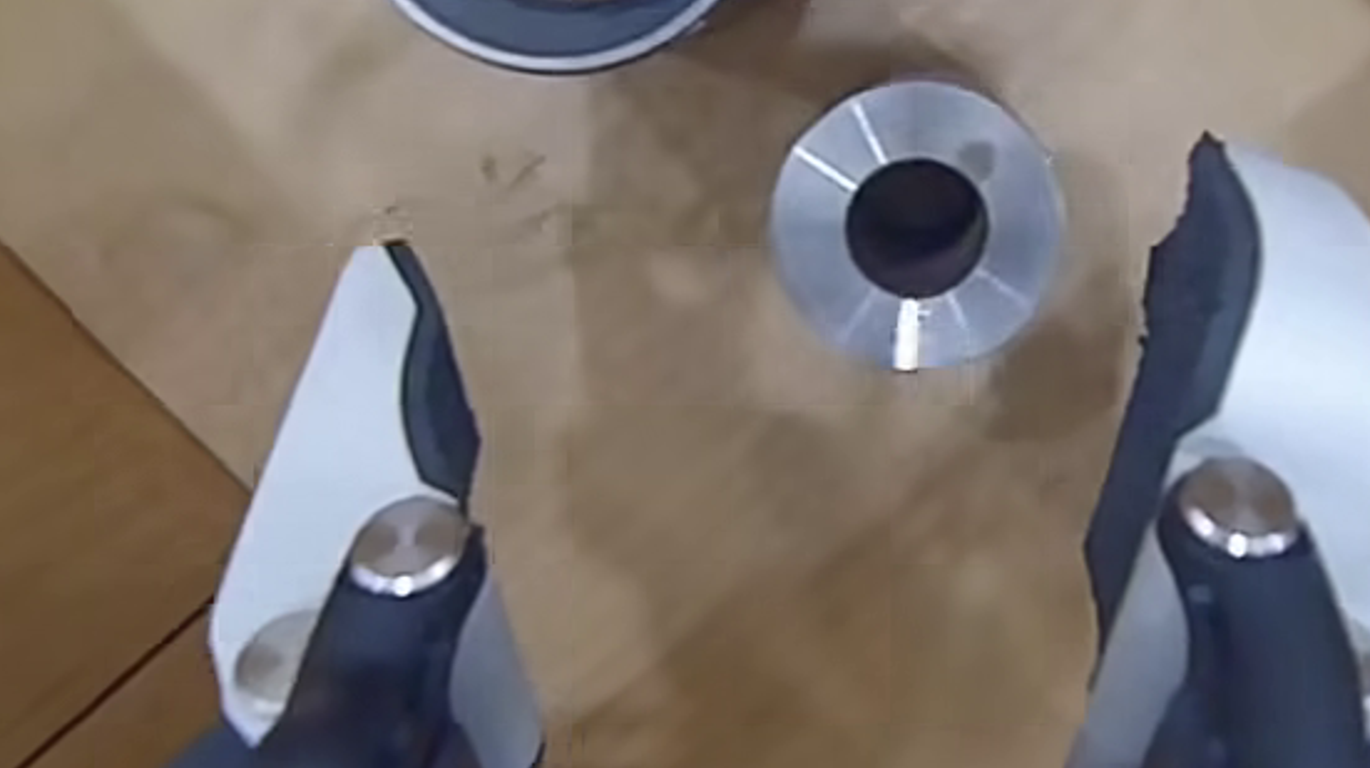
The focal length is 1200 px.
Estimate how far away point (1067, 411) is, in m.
0.204
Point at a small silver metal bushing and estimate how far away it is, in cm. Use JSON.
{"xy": [908, 227], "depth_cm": 15.5}
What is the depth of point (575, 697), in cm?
22.0
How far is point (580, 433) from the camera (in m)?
0.210
